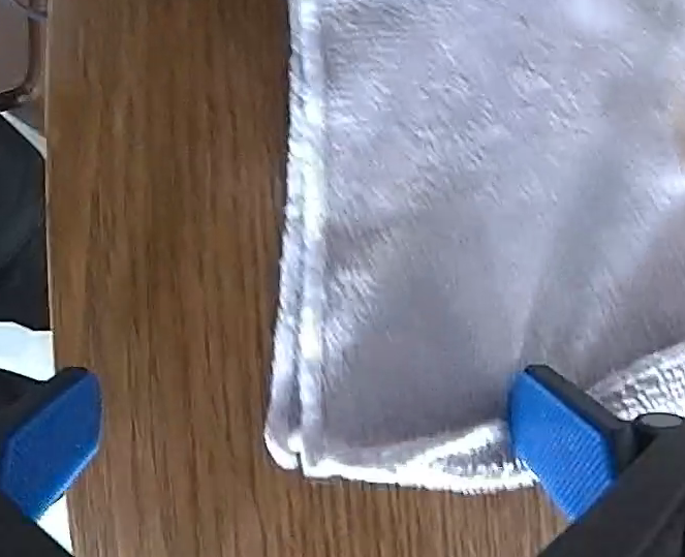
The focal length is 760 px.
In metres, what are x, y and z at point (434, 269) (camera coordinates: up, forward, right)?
(0.002, 0.147, 0.017)

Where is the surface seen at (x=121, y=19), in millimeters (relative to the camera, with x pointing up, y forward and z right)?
(56, 158, -48)

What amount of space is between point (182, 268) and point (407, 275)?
0.04 meters

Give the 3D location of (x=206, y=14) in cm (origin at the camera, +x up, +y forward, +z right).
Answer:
(5.6, 15.7, -2.9)

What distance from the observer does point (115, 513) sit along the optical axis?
0.478ft

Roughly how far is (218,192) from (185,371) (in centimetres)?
3.6

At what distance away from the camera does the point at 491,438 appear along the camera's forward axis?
0.14 m

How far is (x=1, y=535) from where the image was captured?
0.07 meters

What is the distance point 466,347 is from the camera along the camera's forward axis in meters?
0.14

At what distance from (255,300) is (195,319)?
12mm

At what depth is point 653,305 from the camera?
0.15 meters

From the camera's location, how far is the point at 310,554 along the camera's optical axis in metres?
0.14

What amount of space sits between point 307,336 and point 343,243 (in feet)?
0.06

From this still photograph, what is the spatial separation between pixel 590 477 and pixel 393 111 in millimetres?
82

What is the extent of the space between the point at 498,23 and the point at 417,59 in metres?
0.02

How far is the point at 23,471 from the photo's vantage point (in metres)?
0.10

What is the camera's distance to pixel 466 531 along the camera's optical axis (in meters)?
0.14

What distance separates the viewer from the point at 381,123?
15.1cm
